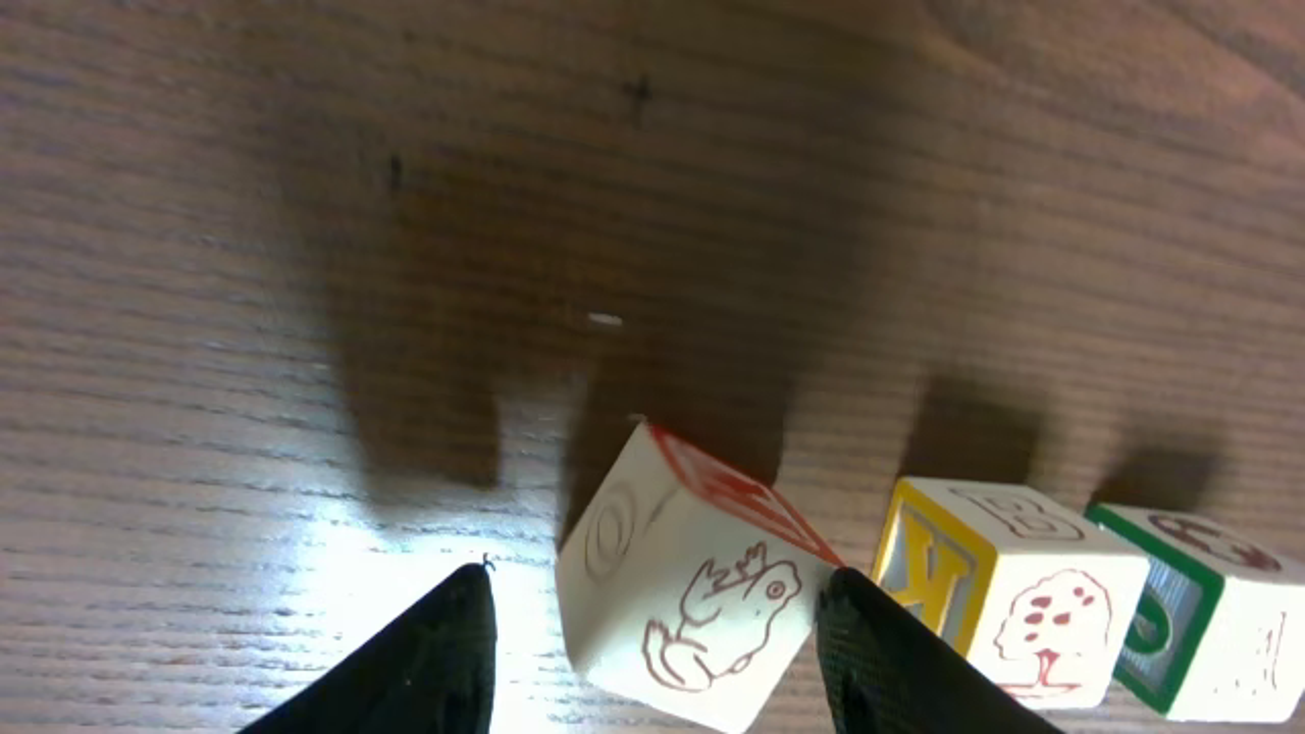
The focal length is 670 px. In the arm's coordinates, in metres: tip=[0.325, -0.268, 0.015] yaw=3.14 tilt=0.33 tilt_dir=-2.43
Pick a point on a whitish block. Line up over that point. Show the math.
Whitish block: pixel (1212, 661)
Where the gripper would land: (650, 602)
Offset right in the picture ~ 0.100 m
Offset up in the picture ~ -0.022 m
Picture right, in the arm's axes = (cos(yaw), sin(yaw)) = (cos(3.14), sin(3.14)) = (-1.000, 0.002)
Picture up, in the arm's axes = (-sin(yaw), cos(yaw)) = (-0.002, -1.000)
Move = offset right * picture right + offset up * picture up = 0.100 * (-1.000, 0.002) + (-0.022) * (-0.002, -1.000) = (-0.100, 0.022) m
New position = tip + move = (0.325, -0.268) + (-0.100, 0.022) = (0.225, -0.246) m
Length of the move = sqrt((-0.100)**2 + 0.022**2) = 0.102 m
Already lined up (within 0.02 m)? 0.102 >= 0.02, so no
